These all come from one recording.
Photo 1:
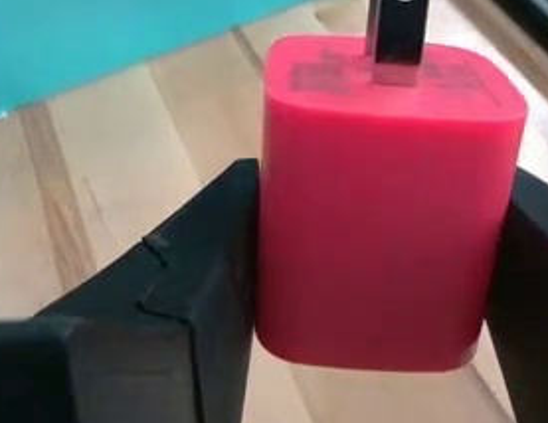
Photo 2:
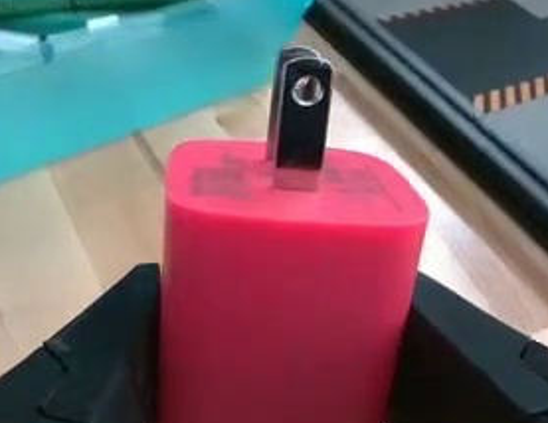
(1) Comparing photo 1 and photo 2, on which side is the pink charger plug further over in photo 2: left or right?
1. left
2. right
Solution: 1. left
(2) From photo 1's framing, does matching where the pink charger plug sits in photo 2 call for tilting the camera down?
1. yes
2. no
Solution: 2. no
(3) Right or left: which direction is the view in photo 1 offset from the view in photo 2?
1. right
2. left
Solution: 2. left
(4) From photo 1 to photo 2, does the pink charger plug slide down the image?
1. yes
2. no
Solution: 1. yes
